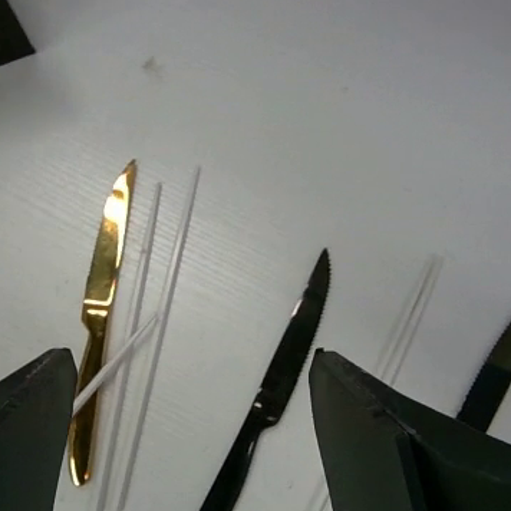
Q1. Which gripper side, left or right, should face the slim black knife at (259, 415) for a sideways push, as the camera sees it?
A1. right

Q2. If I'm facing the camera, should I look to my left or right of the slim black knife at (259, 415) to find the gold metal knife at (101, 300)?
A2. right

Q3. Trimming the image from the bottom edge upward, which of the gold metal knife at (101, 300) or the slim black knife at (259, 415) stays visible longer?
A3. the gold metal knife

